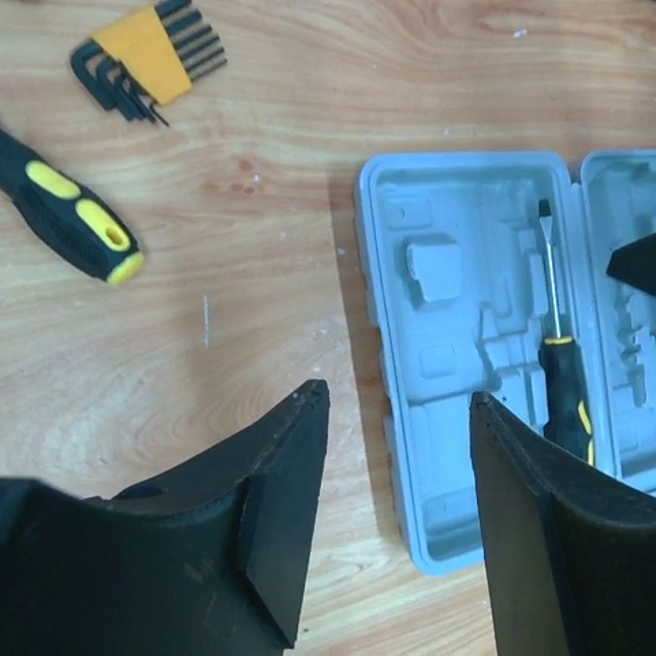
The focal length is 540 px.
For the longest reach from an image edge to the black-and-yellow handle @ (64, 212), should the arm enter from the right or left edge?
right
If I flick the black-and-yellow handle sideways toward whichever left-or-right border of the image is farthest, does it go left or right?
right
